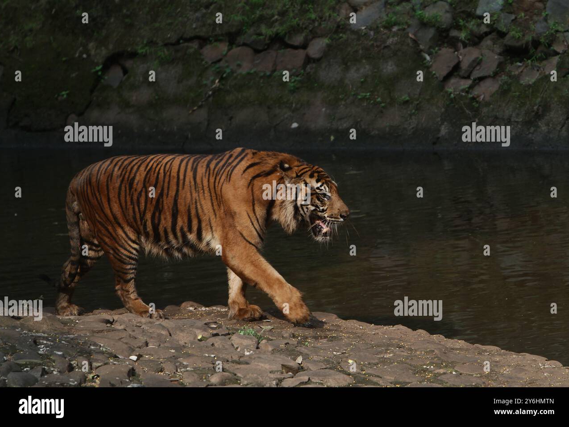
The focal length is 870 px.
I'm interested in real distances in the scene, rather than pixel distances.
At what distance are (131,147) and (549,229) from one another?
11.9 m

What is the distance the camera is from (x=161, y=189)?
7069mm

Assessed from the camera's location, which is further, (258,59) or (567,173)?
(258,59)

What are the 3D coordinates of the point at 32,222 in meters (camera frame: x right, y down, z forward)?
(-3.67, 0.13, 12.61)

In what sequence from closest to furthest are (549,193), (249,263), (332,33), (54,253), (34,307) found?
1. (249,263)
2. (34,307)
3. (54,253)
4. (549,193)
5. (332,33)

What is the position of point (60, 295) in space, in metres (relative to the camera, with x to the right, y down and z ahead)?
(-1.92, 0.70, 7.41)

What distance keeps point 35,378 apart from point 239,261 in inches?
86.1

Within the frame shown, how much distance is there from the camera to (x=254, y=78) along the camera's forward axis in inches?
776

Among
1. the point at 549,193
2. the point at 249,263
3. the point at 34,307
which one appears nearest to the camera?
the point at 249,263

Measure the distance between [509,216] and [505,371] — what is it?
621 cm

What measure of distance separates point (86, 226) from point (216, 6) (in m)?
14.7

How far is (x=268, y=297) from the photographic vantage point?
329 inches

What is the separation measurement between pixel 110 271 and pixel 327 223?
12.5 feet

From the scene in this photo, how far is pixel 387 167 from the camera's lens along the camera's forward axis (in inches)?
632

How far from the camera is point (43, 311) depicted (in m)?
7.47

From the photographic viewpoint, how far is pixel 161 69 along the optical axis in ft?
68.9

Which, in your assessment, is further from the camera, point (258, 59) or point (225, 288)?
point (258, 59)

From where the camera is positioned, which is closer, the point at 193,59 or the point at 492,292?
the point at 492,292

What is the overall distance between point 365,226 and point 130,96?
432 inches

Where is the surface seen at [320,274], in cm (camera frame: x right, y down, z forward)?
(38, 64, 916)

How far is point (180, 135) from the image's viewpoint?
19724mm

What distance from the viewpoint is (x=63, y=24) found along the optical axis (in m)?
22.9

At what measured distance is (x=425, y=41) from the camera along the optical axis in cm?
1857
